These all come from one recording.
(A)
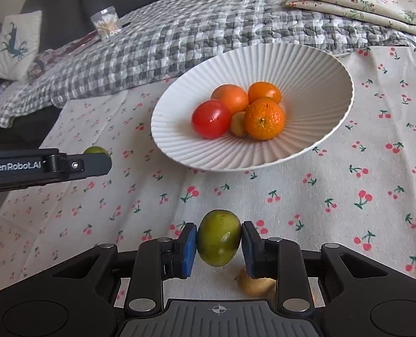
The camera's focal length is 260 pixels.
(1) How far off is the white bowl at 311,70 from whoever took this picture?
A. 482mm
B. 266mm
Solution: B. 266mm
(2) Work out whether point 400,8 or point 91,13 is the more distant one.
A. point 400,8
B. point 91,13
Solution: B. point 91,13
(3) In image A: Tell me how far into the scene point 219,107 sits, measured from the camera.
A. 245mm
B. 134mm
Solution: A. 245mm
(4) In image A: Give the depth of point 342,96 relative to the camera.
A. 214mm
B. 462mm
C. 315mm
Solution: A. 214mm
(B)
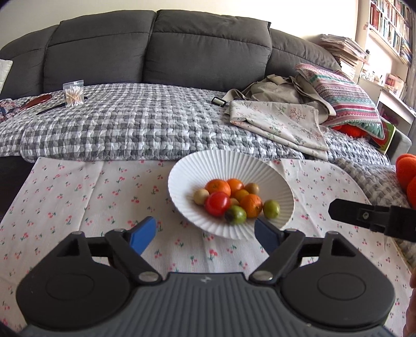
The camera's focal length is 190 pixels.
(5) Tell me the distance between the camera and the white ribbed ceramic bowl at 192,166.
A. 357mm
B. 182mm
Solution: A. 357mm
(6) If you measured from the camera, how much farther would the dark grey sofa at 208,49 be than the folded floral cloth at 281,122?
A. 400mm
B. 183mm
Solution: B. 183mm
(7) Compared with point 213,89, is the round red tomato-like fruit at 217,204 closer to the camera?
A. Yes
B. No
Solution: A. Yes
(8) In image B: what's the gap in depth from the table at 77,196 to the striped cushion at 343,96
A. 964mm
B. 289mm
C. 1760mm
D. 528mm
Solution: B. 289mm
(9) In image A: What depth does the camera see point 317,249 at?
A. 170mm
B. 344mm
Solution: A. 170mm
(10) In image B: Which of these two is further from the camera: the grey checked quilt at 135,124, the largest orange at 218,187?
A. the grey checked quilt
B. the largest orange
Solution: A. the grey checked quilt
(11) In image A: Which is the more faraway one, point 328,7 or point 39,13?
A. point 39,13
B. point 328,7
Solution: A. point 39,13
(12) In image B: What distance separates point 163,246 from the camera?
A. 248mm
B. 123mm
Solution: A. 248mm
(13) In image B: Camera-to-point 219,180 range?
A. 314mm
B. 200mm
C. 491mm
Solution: A. 314mm
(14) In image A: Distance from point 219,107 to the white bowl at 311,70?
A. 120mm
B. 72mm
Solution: A. 120mm
